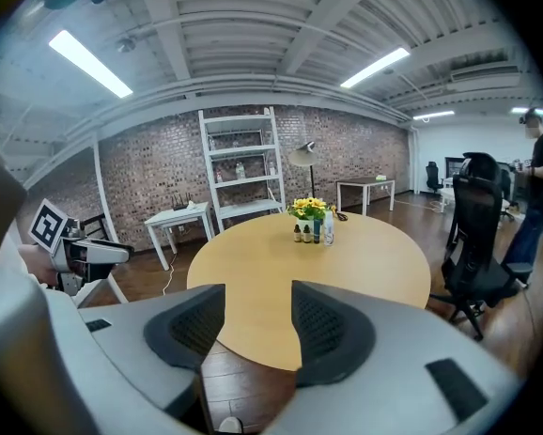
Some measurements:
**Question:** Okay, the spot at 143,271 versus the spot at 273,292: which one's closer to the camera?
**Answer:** spot at 273,292

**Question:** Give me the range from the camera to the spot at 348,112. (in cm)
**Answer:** 270

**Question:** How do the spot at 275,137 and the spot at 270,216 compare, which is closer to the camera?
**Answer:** spot at 270,216

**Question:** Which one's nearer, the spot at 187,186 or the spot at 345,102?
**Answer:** spot at 187,186

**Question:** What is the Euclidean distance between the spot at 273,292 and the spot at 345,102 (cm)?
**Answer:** 408

